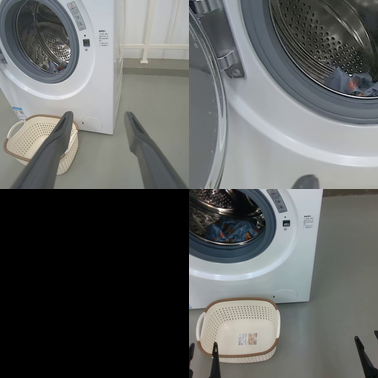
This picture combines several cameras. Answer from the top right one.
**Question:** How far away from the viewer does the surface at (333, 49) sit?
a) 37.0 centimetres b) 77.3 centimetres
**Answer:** b)

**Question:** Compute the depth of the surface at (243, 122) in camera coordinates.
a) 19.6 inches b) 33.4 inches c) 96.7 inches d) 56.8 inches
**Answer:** a)

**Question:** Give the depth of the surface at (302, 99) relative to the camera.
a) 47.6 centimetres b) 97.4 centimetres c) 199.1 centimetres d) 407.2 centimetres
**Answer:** a)

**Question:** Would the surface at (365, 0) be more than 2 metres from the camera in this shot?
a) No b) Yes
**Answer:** a)

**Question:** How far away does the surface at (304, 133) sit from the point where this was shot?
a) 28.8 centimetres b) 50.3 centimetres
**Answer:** b)

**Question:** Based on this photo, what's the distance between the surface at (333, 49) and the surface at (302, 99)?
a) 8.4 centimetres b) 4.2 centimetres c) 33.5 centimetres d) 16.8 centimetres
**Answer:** c)

